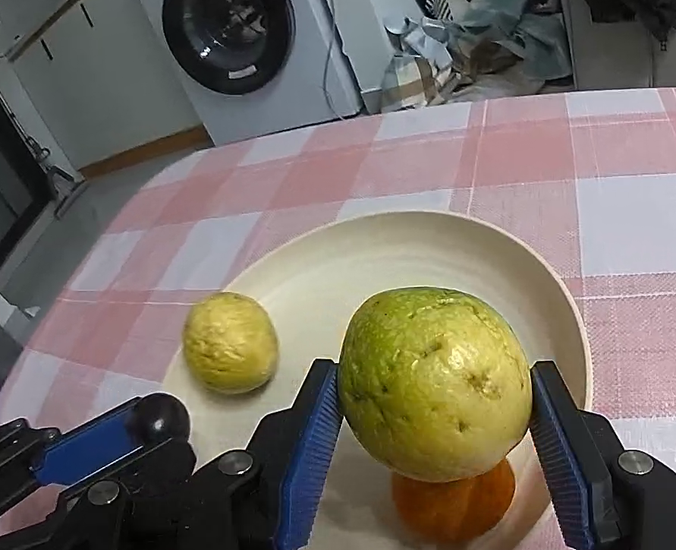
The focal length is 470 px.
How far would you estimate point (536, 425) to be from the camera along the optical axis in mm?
99

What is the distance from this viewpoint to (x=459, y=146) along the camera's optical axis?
309 millimetres

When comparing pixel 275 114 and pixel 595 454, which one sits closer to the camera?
pixel 595 454

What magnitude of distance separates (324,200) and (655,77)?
0.939 metres

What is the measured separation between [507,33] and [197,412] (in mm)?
1528

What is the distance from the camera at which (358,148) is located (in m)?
0.365

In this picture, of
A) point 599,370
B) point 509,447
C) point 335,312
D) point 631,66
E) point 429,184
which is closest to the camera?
point 509,447

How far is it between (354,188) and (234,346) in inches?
6.44

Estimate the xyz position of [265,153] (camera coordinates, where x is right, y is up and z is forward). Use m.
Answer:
(-0.072, 0.113, 0.429)

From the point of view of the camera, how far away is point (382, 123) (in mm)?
380

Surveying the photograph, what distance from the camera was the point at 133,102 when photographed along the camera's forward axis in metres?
1.861

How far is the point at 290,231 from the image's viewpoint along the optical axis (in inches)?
12.68

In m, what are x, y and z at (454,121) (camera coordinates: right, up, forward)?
(0.087, 0.119, 0.336)

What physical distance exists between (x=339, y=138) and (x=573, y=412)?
34.1 centimetres

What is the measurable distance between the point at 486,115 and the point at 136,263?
0.324 meters

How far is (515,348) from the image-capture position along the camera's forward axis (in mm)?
106

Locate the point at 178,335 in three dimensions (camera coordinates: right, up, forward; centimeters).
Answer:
(-10.8, -4.0, 29.8)

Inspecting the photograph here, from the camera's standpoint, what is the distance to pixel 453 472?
0.099 m

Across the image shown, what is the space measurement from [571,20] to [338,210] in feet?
2.921

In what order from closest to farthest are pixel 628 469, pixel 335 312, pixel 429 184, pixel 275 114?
pixel 628 469, pixel 335 312, pixel 429 184, pixel 275 114

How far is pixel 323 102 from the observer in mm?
1450

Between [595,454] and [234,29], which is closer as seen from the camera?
[595,454]

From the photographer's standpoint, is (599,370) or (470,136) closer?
(599,370)
